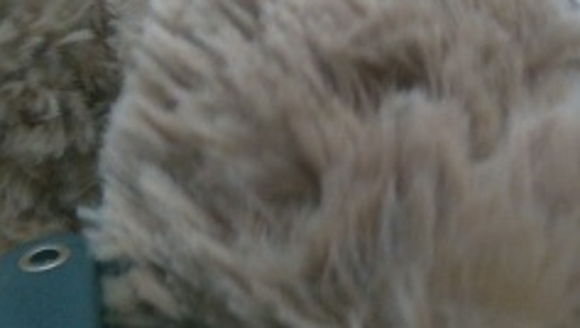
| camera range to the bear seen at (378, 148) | 7 cm |
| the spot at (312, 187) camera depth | 7 cm |
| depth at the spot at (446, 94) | 7 cm |
